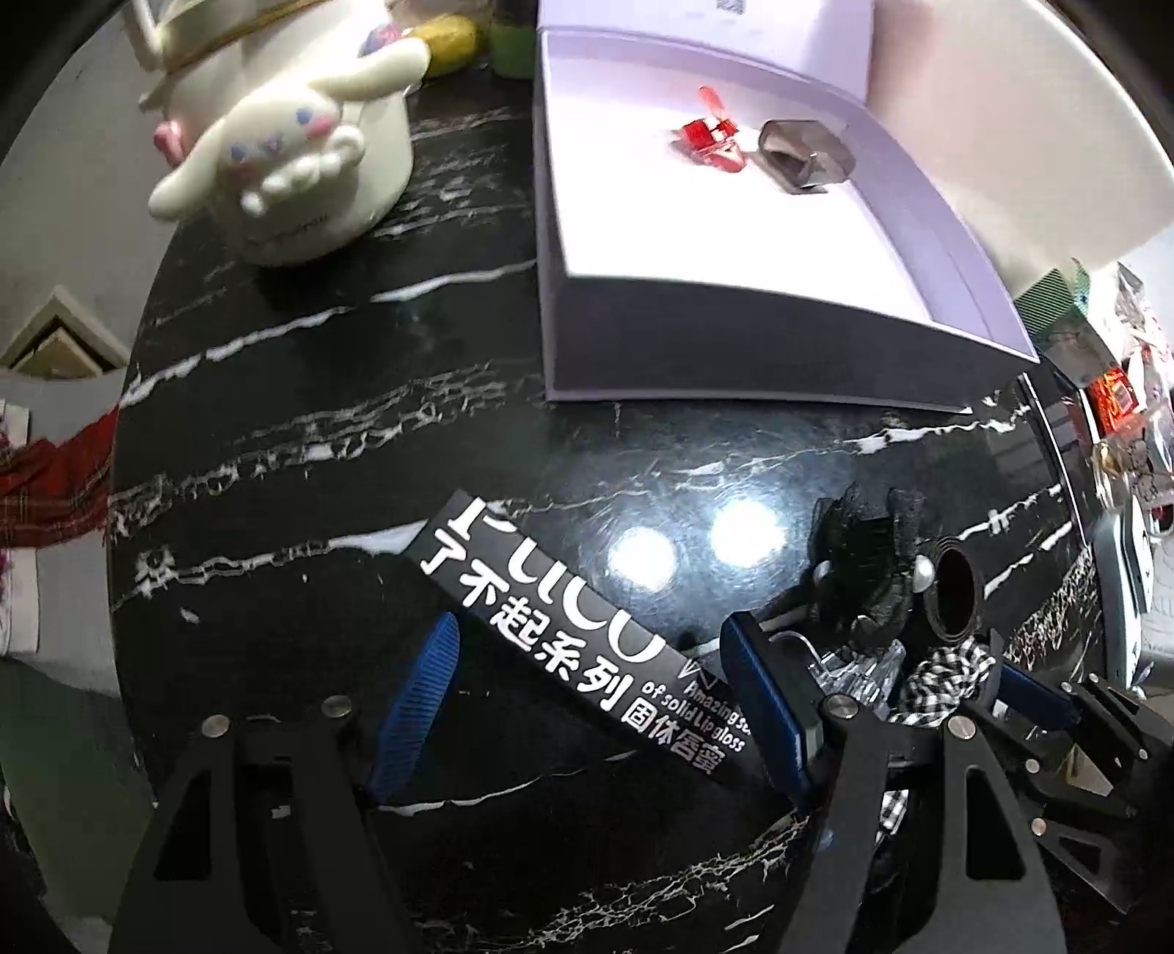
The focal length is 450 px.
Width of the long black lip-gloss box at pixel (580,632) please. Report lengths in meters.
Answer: Roughly 0.027 meters.
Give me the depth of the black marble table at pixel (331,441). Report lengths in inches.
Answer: I'd say 5.4 inches.
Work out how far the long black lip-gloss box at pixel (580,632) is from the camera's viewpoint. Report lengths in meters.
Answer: I'd estimate 0.121 meters.
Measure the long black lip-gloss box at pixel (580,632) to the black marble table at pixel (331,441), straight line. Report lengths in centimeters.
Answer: That's roughly 10.4 centimeters.
